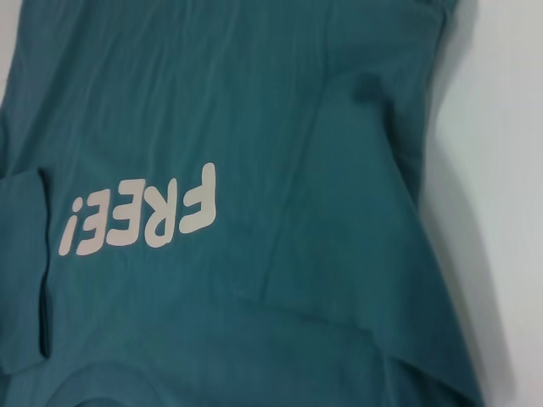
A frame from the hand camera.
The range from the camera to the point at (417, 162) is 271 millimeters.
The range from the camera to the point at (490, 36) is 273 millimeters.
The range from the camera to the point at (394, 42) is 295 millimeters.
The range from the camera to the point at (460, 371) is 237 millimeters.
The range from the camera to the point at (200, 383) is 310 millimeters.
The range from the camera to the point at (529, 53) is 259 millimeters.
